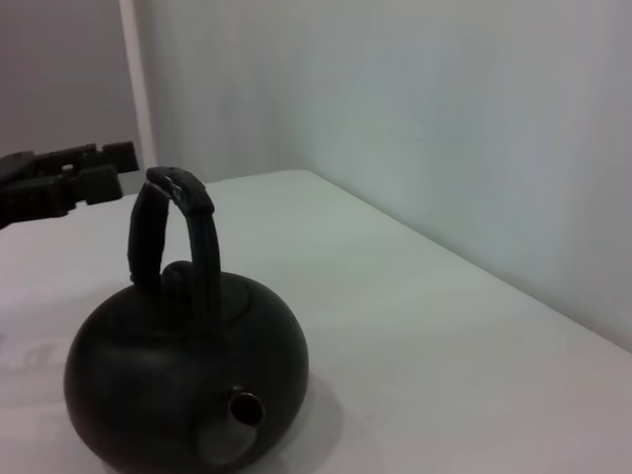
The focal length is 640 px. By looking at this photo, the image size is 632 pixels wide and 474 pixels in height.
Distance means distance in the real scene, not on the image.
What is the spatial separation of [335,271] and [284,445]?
21.9 cm

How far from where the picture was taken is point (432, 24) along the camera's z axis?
0.540 meters

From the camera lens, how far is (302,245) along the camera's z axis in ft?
2.020

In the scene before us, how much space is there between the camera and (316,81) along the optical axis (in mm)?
744

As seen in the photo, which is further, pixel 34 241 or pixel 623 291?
pixel 34 241

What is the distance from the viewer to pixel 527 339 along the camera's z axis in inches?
17.84

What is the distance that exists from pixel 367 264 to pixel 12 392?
0.969 ft

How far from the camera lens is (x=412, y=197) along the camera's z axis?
2.070 feet

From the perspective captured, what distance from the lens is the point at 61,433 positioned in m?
0.383

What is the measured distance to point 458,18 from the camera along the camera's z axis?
1.675 ft

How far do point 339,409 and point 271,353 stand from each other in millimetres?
88

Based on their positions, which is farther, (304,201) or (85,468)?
(304,201)

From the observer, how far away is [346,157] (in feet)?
2.395

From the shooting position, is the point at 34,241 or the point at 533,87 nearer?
the point at 533,87

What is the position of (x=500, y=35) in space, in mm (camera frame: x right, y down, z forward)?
(138, -150, 476)

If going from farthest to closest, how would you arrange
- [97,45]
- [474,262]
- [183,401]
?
[97,45] > [474,262] > [183,401]

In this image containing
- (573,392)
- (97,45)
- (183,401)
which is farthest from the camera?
(97,45)

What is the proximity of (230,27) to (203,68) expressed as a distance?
0.506 feet

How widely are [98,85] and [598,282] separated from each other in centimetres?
108.6

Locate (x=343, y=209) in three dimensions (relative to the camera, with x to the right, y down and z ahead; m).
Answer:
(0.031, -0.031, 0.699)

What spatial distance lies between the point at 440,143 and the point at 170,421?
366mm

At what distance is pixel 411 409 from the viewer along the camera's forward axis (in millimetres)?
390

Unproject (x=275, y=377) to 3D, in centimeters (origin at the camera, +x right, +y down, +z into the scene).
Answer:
(-2.1, 7.2, 32.5)
